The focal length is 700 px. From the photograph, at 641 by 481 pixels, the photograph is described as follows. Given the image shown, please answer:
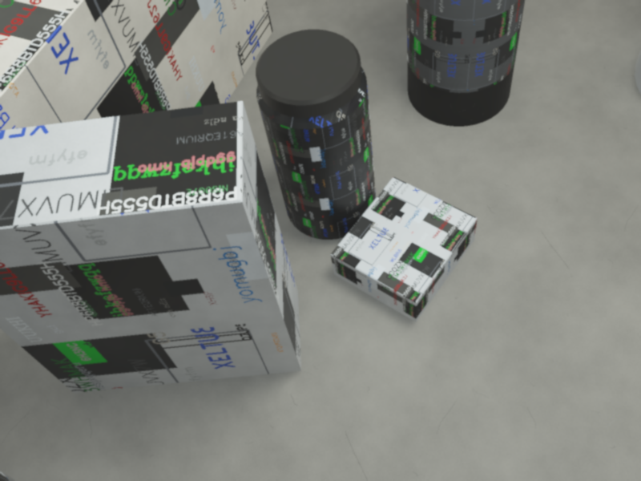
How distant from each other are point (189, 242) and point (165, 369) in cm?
15.8

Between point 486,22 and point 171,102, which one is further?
point 171,102

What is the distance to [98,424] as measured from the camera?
484mm

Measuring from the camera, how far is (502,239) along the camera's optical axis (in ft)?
1.728

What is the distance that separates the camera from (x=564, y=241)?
20.47 inches

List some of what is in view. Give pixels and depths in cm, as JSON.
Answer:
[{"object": "jar", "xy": [318, 130], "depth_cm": 43.2}, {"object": "box", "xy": [404, 248], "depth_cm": 49.7}]

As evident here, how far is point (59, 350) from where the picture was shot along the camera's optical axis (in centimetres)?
43.9

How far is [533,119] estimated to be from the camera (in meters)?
0.585

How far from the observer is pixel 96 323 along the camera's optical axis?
41.1 centimetres

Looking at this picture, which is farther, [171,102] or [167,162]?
[171,102]

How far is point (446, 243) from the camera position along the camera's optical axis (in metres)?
0.495

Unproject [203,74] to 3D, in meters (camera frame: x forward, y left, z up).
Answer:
(0.583, 0.097, 0.138)

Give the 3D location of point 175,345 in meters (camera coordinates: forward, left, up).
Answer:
(0.441, 0.091, -0.066)

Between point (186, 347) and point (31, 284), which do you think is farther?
point (186, 347)

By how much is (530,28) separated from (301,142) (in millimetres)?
314

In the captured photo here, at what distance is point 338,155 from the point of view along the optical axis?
1.500 ft

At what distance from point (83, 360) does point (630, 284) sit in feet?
1.232

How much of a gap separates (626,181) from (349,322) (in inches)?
9.52
